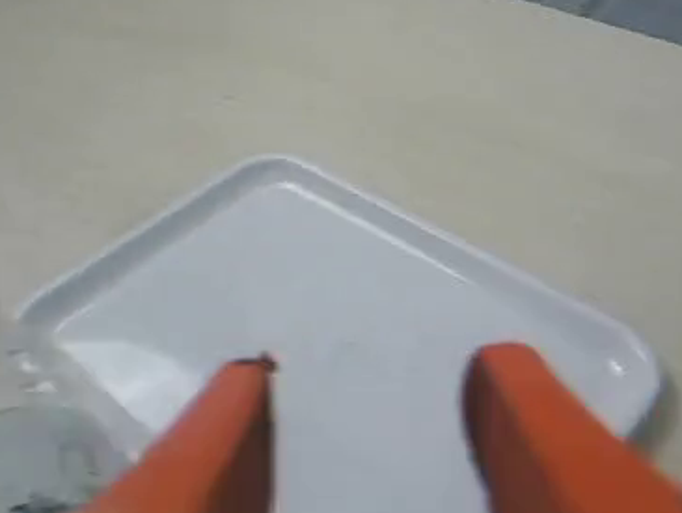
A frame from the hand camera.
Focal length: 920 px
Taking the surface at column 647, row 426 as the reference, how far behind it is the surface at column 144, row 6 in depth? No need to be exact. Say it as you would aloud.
Thirty centimetres
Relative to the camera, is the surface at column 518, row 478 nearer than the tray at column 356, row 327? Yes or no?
Yes
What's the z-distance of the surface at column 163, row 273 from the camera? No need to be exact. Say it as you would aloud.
Forty-eight centimetres
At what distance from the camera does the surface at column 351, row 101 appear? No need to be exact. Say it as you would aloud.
Sixty centimetres
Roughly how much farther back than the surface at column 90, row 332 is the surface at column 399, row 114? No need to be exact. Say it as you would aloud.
Thirteen centimetres
